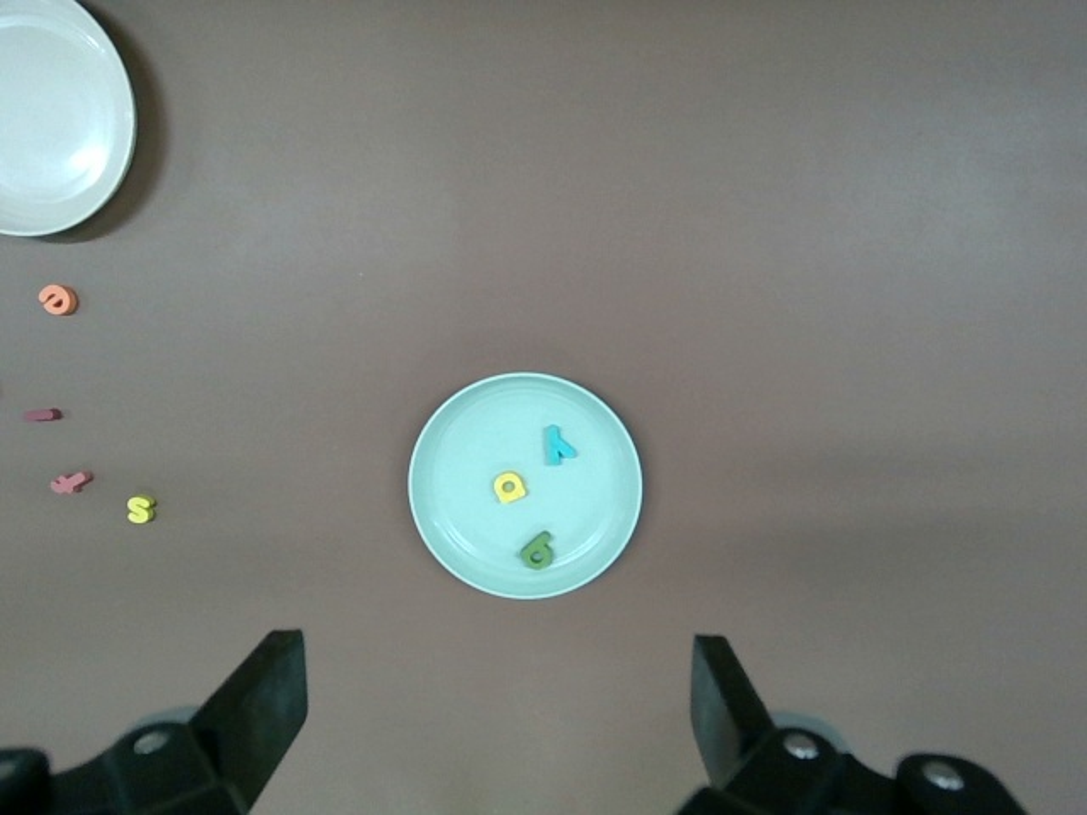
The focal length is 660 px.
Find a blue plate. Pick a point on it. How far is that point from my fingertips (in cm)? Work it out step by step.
Where the fingertips would meet: pixel (504, 649), depth ≈ 16.4 cm
Blue plate: pixel (537, 428), depth ≈ 56.8 cm
Ahead = object depth − fingertip depth = 56.8 − 16.4 = 40.4 cm
Right of the fingertips ≈ 0.2 cm
Down from the fingertips ≈ -4.4 cm
Straight-line distance = √(ahead² + right² + down²) = √(40.4² + 0.2² + (-4.4)²) = 40.6 cm
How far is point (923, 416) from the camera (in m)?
0.56
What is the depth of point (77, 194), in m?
0.55
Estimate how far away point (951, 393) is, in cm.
55.7
